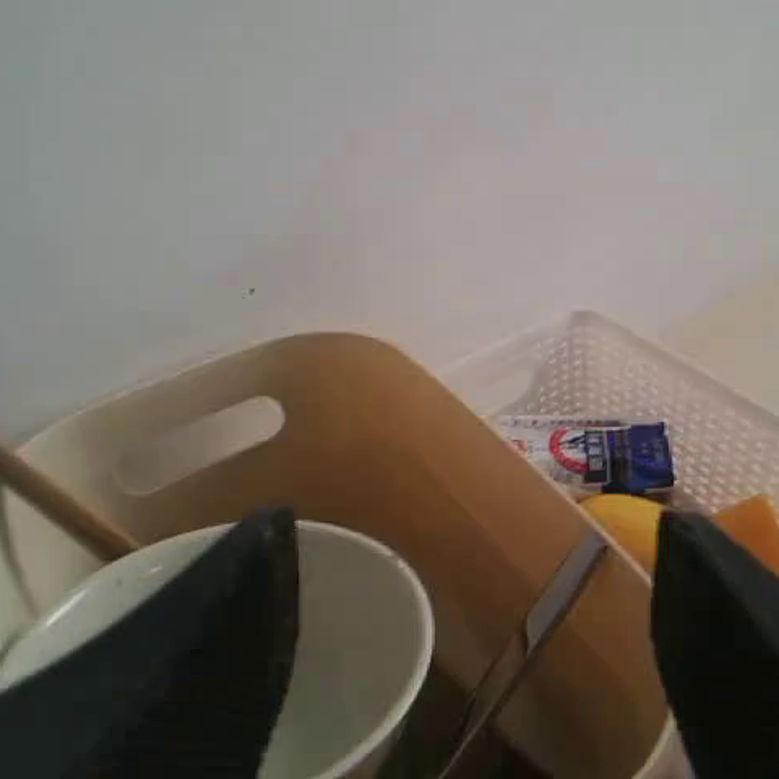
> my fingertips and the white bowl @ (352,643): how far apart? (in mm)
157
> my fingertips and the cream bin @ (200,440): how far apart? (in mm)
285
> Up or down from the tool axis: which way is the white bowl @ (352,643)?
down
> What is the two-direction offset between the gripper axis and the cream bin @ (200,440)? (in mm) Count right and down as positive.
[-128, 97]
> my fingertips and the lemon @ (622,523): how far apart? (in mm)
267
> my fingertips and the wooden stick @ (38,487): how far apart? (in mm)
241
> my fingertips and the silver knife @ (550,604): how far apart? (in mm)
168
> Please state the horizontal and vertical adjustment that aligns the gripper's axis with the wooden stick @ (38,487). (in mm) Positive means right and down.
[-162, 79]
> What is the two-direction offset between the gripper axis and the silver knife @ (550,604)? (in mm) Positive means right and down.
[25, 106]
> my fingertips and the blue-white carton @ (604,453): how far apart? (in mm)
311
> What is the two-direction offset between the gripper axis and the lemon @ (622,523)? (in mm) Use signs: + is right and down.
[68, 133]
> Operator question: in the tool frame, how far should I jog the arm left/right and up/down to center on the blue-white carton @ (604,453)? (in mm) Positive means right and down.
[68, 126]
